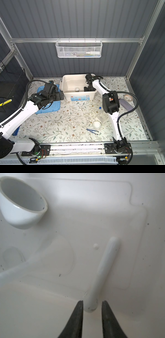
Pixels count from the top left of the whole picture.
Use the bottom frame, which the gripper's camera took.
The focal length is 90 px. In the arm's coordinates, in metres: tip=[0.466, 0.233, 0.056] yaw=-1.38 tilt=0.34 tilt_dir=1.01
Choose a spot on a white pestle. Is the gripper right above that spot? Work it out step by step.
White pestle: at (106, 265)
Going straight down, the gripper lands at: (99, 283)
Gap right in the image ≈ 0.010 m
Gap up in the image ≈ 0.027 m
Image right, in the arm's axes = (cos(yaw), sin(yaw)) = (cos(-1.38), sin(-1.38)) = (0.190, -0.982)
Image up, in the arm's axes = (-sin(yaw), cos(yaw)) = (0.982, 0.190)
Move = gap right * image right + gap up * image up = 0.010 * (0.190, -0.982) + 0.027 * (0.982, 0.190) = (0.028, -0.005) m
New position = tip + move = (0.466, 0.233) + (0.028, -0.005) = (0.494, 0.228) m
Length of the move = sqrt(0.028^2 + (-0.005)^2) = 0.028 m
Lined up (within 0.02 m)? 0.028 >= 0.02, so no
